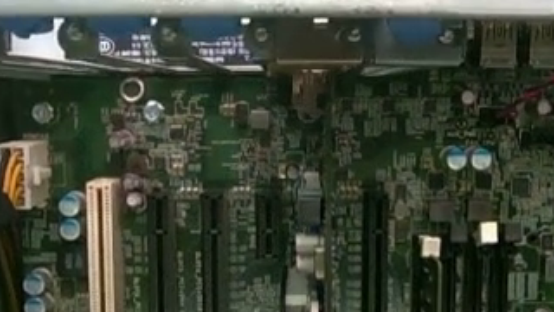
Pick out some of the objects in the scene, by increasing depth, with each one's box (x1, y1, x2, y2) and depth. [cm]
blue capacitor: [57, 191, 87, 218], 25.4 cm
blue capacitor: [59, 218, 81, 243], 25.4 cm
blue capacitor: [23, 267, 54, 296], 25.6 cm
blue capacitor: [443, 146, 469, 172], 26.0 cm

